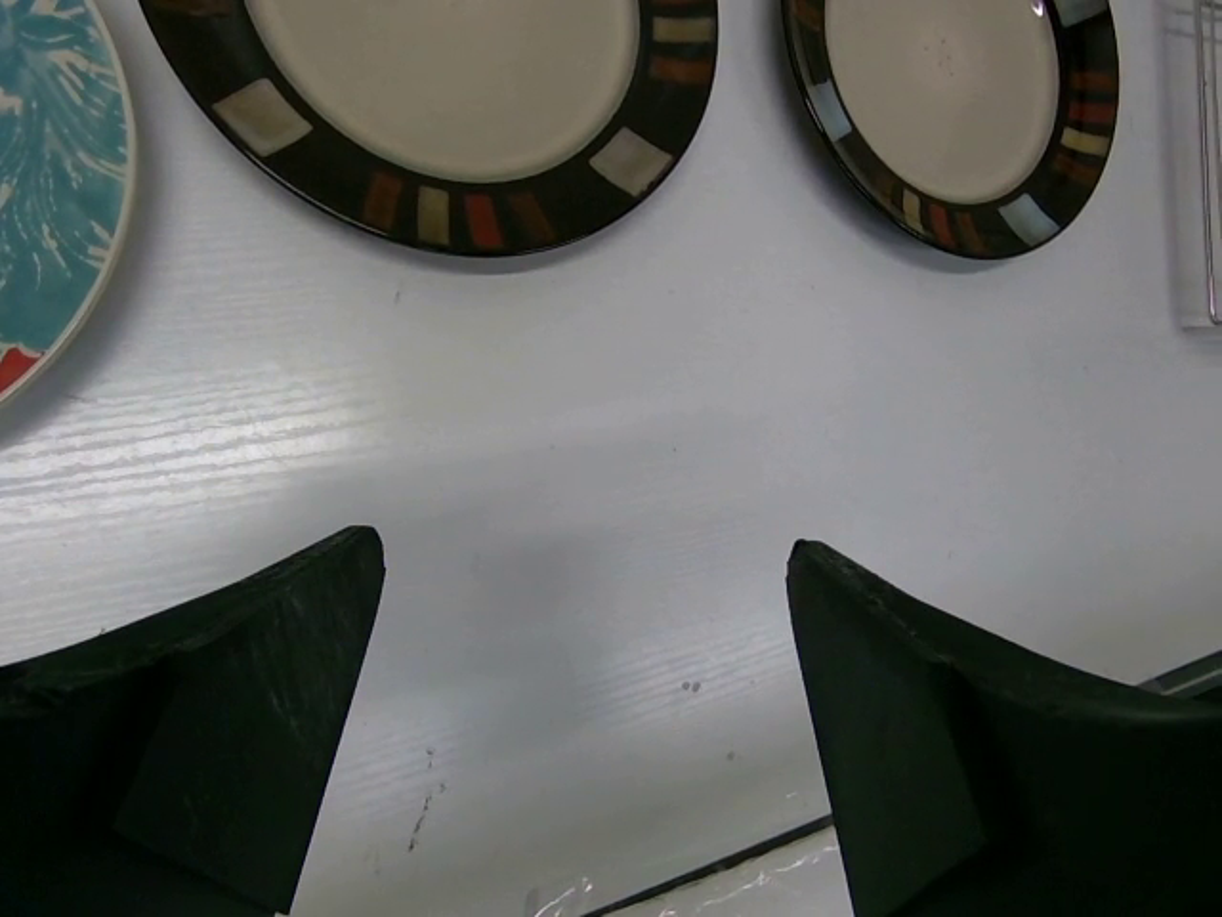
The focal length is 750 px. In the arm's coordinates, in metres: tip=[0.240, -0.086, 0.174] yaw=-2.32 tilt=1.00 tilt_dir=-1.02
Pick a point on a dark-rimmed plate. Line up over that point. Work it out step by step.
Dark-rimmed plate: pixel (218, 56)
Going straight down, the gripper lands at: (444, 530)
Error right in the picture ~ -0.085 m
Error up in the picture ~ 0.164 m
Picture right, in the arm's axes = (cos(yaw), sin(yaw)) = (cos(-2.32), sin(-2.32)) = (-0.681, -0.732)
Picture up, in the arm's axes = (-sin(yaw), cos(yaw)) = (0.732, -0.681)
Move = error right * picture right + error up * picture up = -0.085 * (-0.681, -0.732) + 0.164 * (0.732, -0.681) = (0.178, -0.049) m
Target = tip + move = (0.240, -0.086) + (0.178, -0.049) = (0.418, -0.135) m
Distance to move = sqrt(0.178**2 + (-0.049)**2) = 0.185 m
Lined up before moving (within 0.02 m)? 0.185 >= 0.02, so no
